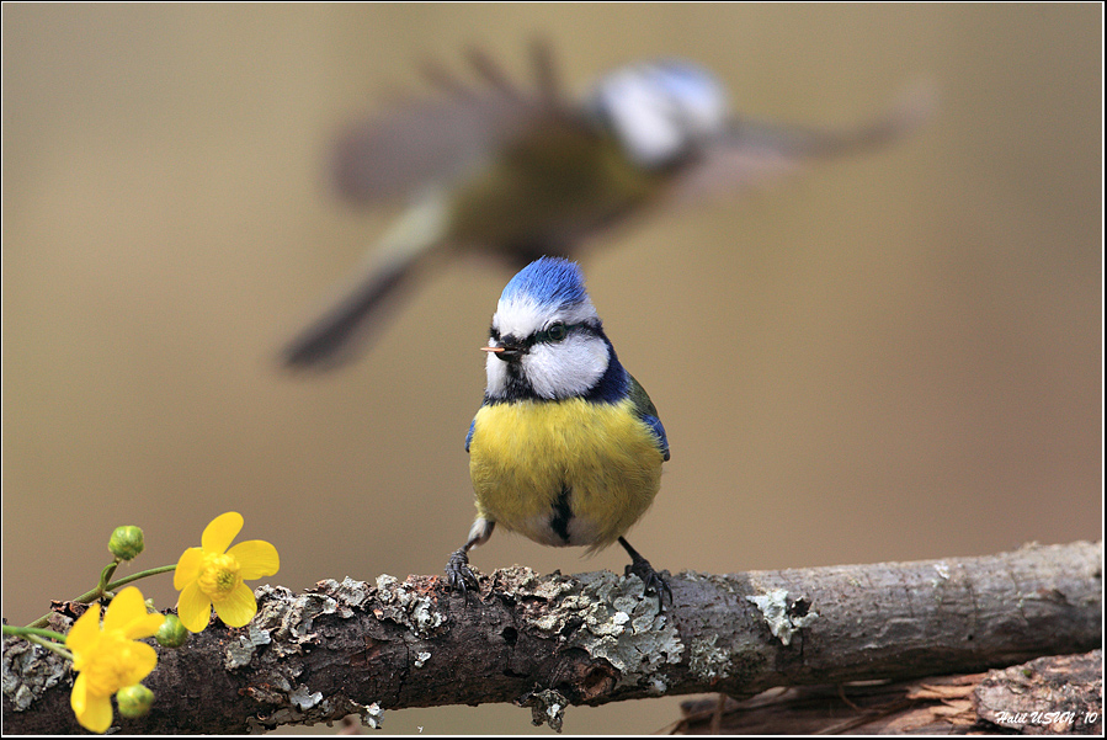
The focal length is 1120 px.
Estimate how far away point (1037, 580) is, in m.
0.182
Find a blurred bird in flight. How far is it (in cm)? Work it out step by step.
Pixel: (548, 171)
Endpoints: (282, 353), (927, 92)
Size in the image = sqrt((927 - 282)^2 + (353 - 92)^2) = 696 px
Actual size: about 16.5 cm
Depth = focal length * actual size / size in the image = 1120 * 16.5 / 696 = 26.6 cm
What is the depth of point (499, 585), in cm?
16.0
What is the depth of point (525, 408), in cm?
16.5
